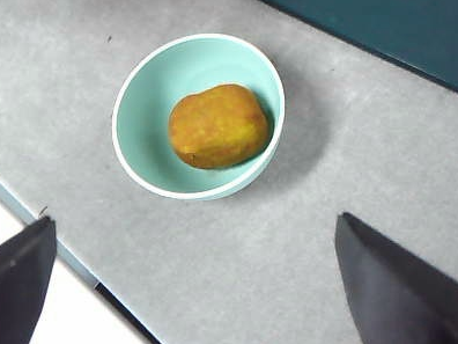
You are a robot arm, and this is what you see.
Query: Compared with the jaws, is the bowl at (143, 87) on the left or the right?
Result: Left.
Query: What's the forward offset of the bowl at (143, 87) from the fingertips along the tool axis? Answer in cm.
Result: 26.4cm.
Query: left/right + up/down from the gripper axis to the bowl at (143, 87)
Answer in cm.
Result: 3.9cm left; 5.6cm down.
